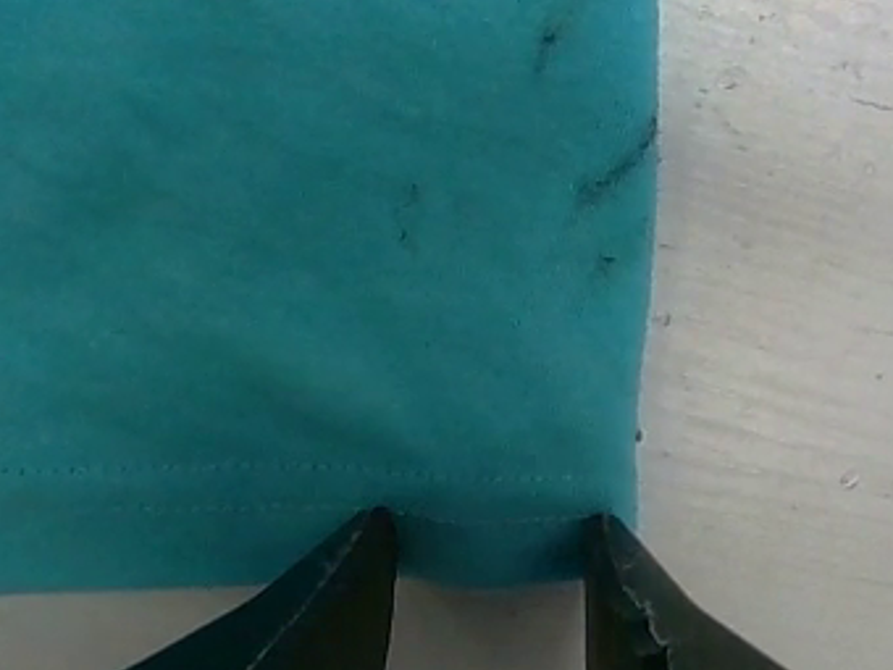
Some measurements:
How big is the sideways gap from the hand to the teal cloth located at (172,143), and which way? Estimate: 4.0 cm left.
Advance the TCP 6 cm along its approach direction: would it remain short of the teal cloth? No
